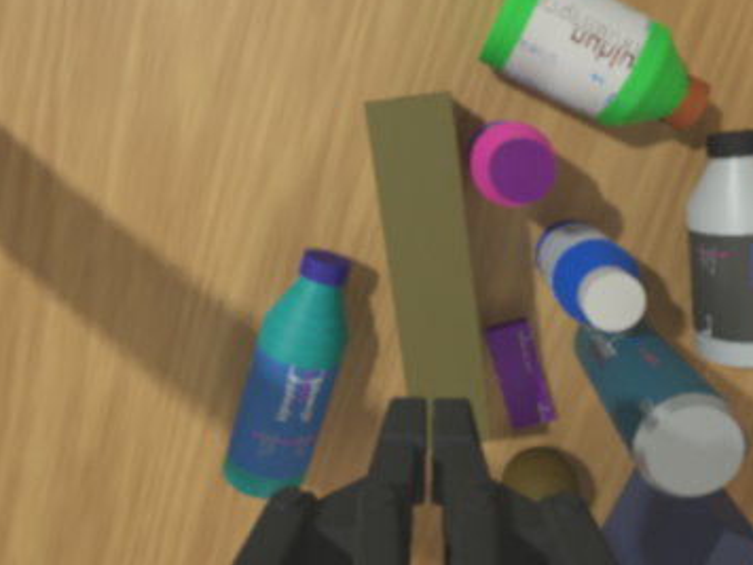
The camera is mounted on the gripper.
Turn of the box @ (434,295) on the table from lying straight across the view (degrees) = 81 degrees
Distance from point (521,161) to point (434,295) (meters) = 0.086 m
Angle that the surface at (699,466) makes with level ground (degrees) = 0 degrees
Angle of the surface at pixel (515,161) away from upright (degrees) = 90 degrees
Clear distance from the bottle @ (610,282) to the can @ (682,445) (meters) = 0.018 m
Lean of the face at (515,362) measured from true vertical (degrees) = 90 degrees
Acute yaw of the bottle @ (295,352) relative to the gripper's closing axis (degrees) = 73 degrees
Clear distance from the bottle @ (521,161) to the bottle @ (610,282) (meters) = 0.036 m
